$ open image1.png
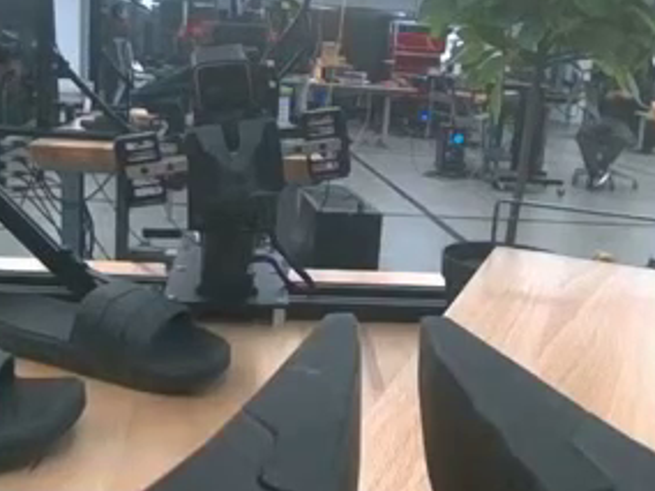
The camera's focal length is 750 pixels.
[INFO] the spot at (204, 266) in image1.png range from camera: 76 cm
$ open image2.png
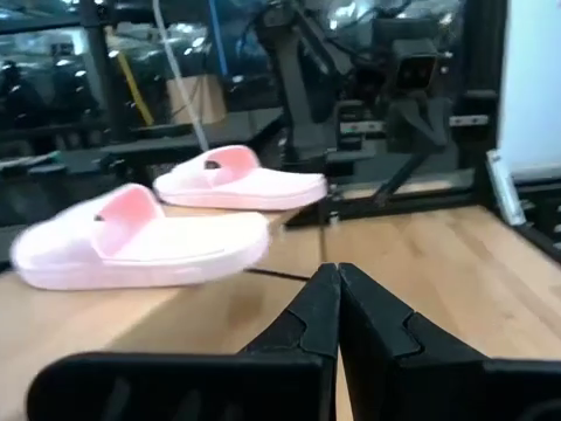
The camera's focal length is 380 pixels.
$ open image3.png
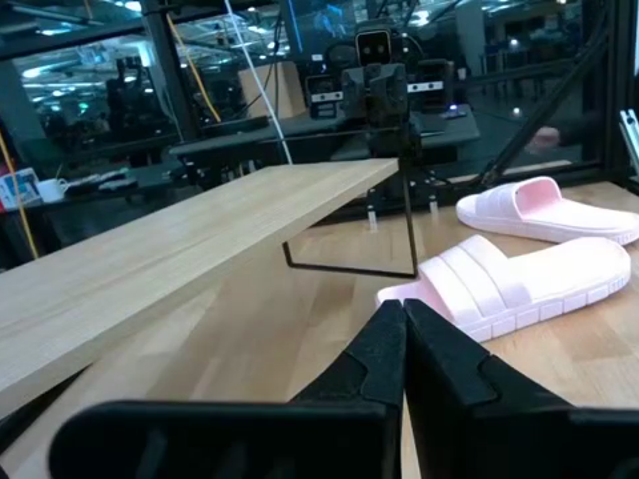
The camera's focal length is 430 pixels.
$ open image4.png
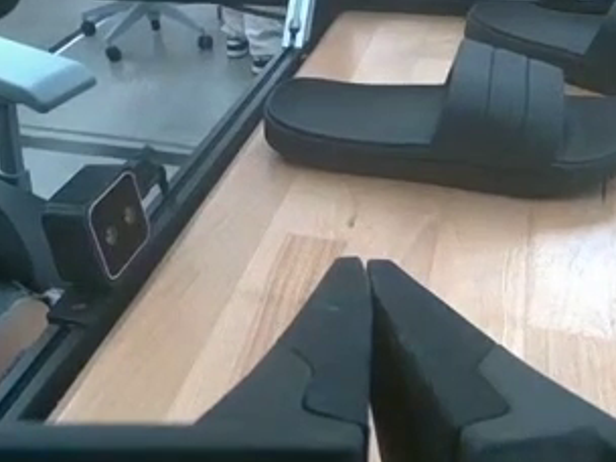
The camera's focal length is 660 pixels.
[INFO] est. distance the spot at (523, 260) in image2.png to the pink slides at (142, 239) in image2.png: 53 cm
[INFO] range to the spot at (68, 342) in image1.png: 60 cm
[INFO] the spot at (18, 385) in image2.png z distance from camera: 22 cm
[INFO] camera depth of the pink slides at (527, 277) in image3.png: 38 cm
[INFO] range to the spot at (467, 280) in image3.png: 37 cm
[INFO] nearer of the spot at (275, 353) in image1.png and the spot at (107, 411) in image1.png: the spot at (107, 411) in image1.png
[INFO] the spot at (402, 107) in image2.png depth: 40 cm
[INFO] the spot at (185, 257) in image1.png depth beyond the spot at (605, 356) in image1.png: 44 cm
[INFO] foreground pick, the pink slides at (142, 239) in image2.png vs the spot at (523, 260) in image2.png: the pink slides at (142, 239) in image2.png
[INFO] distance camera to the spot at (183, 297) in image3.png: 26 cm
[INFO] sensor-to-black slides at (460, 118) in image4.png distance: 37 cm
